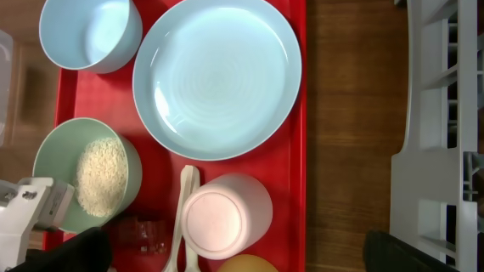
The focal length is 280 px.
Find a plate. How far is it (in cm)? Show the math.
Pixel: (217, 68)
Opposite edges: (154, 137), (278, 13)
Apparent size = sqrt((278 - 154)^2 + (137 - 13)^2) = 175 px
Real size: about 18.6 cm
Depth = focal length * real size / apparent size = 280 * 18.6 / 175 = 29.8 cm
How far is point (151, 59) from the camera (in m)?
0.319
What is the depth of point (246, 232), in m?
0.204
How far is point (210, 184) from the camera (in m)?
0.216
